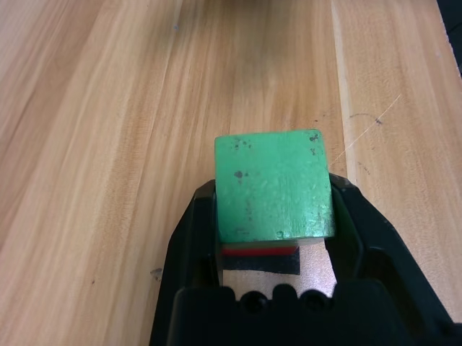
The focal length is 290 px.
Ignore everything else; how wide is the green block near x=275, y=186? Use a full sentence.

The green block near x=275, y=186 has a width of 40 millimetres.

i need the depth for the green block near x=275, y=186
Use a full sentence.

Seen from the camera, the green block near x=275, y=186 lies at a depth of 100 millimetres.

